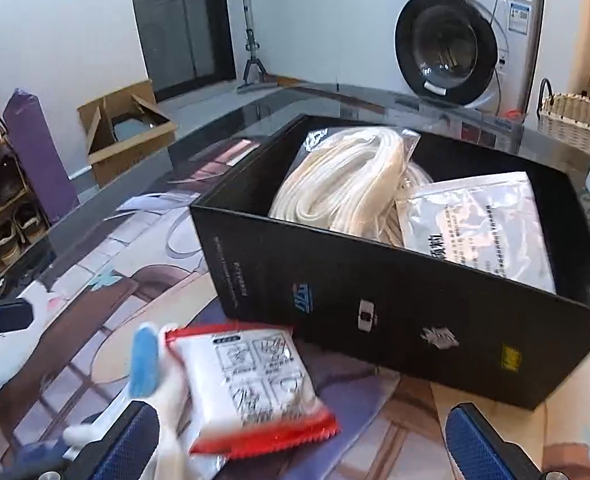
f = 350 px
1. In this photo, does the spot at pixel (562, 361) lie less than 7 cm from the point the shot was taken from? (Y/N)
N.
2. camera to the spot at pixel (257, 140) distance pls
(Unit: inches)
It's roughly 15.6 in from the lens.
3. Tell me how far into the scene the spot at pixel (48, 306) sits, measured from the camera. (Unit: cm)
Around 21.3 cm.
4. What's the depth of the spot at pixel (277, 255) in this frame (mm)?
Maybe 141 mm.
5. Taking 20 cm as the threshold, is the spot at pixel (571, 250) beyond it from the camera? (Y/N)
N.
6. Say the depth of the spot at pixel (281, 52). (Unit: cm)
About 200.8 cm from the camera.
